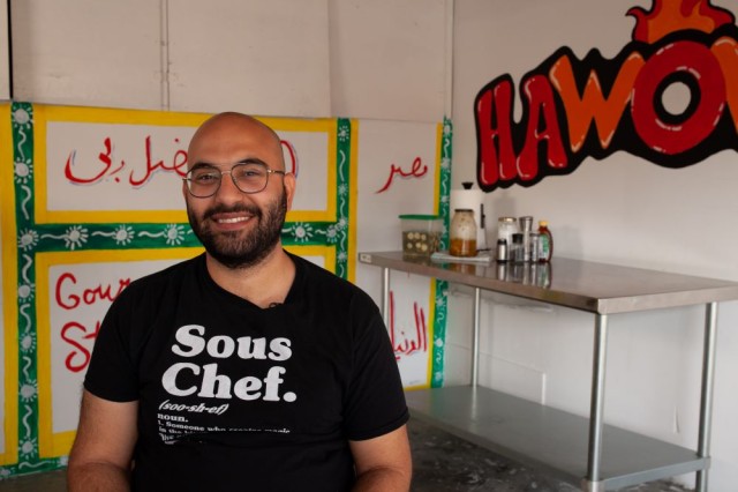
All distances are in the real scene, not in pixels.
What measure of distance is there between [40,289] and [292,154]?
1143mm

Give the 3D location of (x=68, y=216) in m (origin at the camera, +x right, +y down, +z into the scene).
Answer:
(-1.12, -0.11, 2.93)

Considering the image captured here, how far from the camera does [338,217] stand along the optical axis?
3.54m

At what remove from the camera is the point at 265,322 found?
1508 mm

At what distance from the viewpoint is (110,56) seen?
2959mm

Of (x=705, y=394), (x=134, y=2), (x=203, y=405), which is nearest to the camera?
(x=203, y=405)

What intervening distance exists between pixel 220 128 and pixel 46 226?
161cm

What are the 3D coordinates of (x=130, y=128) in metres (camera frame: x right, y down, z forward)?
(-0.91, -0.45, 3.03)

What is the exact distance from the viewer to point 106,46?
2.95 m

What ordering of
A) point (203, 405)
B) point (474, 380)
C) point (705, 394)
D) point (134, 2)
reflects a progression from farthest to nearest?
point (474, 380) > point (134, 2) > point (705, 394) > point (203, 405)

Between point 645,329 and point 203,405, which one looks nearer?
point 203,405

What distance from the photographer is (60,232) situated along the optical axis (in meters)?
2.92

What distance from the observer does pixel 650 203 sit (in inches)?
110

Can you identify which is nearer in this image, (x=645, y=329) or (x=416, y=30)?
(x=645, y=329)

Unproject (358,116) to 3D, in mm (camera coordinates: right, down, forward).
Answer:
(-50, -594, 3613)

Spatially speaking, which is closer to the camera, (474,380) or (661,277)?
(661,277)

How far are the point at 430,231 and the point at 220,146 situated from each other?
1.83 m

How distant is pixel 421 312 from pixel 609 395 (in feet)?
3.54

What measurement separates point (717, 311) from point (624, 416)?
60 centimetres

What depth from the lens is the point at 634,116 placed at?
282cm

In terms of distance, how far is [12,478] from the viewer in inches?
115

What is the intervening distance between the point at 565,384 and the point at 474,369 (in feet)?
1.77

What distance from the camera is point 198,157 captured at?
5.11 ft
